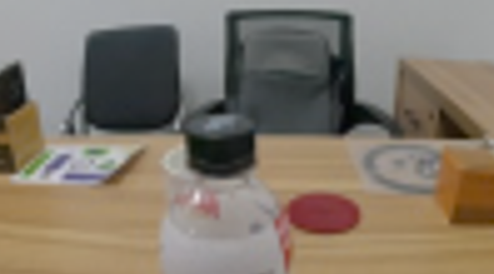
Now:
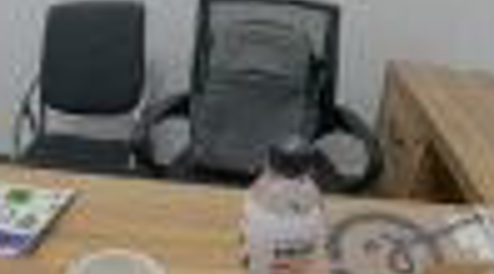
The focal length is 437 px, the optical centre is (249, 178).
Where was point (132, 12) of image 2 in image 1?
[166, 35]
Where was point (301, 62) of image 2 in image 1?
[323, 62]
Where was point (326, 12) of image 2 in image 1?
[339, 20]
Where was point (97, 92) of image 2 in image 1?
[137, 107]
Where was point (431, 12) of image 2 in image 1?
[434, 16]
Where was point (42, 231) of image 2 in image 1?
[121, 170]
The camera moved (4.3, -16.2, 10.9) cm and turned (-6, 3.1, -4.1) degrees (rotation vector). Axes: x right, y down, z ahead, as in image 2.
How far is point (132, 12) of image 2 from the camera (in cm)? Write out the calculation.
Match in image 1: (166, 35)
Lens distortion: too large to triangulate
Estimated depth ≈ 132.3 cm
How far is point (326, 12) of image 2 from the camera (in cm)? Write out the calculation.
Match in image 1: (339, 20)
Lens distortion: too large to triangulate
Estimated depth ≈ 121.4 cm
